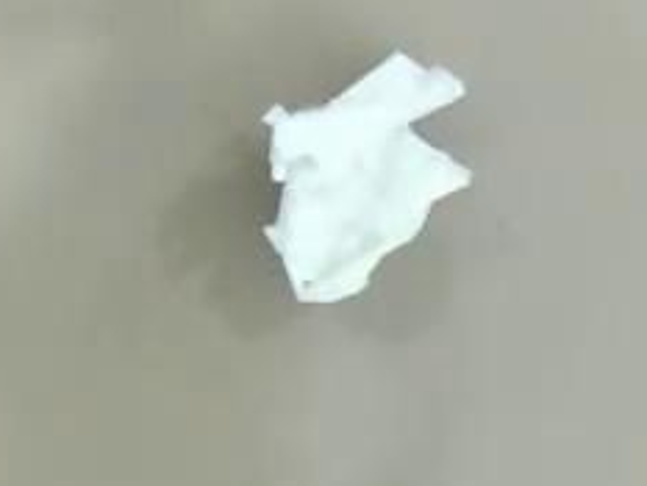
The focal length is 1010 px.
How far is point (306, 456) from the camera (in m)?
0.33
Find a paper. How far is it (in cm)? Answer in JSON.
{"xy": [359, 179], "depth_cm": 28.0}
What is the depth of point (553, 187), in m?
0.31
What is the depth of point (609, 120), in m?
0.31
